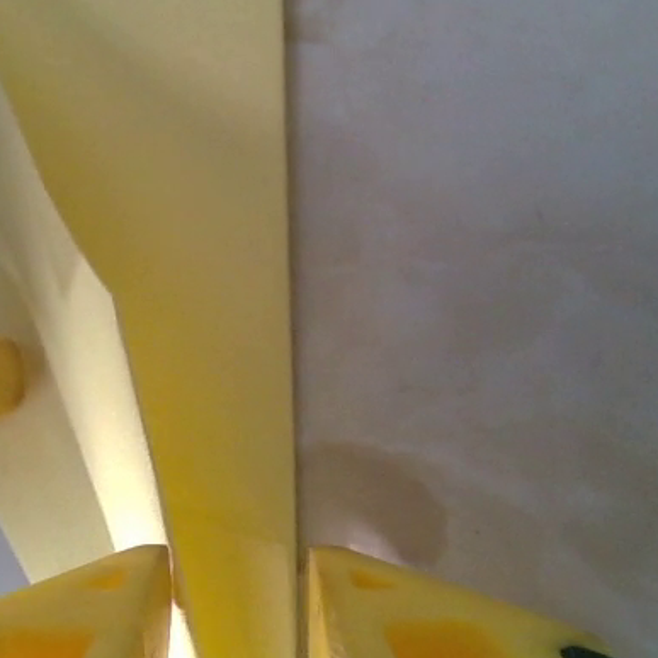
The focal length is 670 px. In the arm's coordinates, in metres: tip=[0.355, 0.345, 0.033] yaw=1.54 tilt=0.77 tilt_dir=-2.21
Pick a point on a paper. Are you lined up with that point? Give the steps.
Paper: at (135, 56)
Going straight down, the gripper lands at: (317, 538)
Error right in the image ≈ -0.038 m
Error up in the image ≈ 0.086 m
Image right, in the arm's axes = (cos(yaw), sin(yaw)) = (cos(1.54), sin(1.54)) = (0.031, 1.000)
Image up, in the arm's axes = (-sin(yaw), cos(yaw)) = (-1.000, 0.031)
Move = error right · image right + error up · image up = -0.038 · (0.031, 1.000) + 0.086 · (-1.000, 0.031) = (-0.087, -0.035) m
Target = tip + move = (0.355, 0.345) + (-0.087, -0.035) = (0.268, 0.310) m
Length of the move = √((-0.087)² + (-0.035)²) = 0.094 m
Lined up (within 0.02 m)? 0.094 ≥ 0.02, so no
